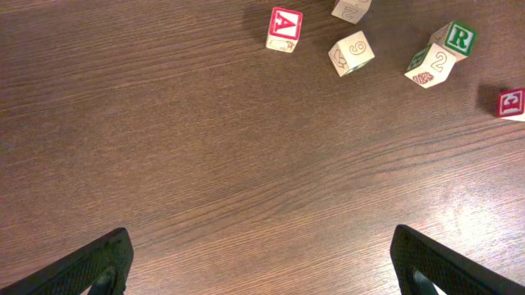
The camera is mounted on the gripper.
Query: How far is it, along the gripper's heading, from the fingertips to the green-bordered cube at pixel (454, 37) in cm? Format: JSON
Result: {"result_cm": 23}
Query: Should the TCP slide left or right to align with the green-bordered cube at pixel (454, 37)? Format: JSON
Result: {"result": "right"}
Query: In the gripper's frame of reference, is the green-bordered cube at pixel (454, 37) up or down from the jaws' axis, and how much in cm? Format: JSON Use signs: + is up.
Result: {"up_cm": 6}
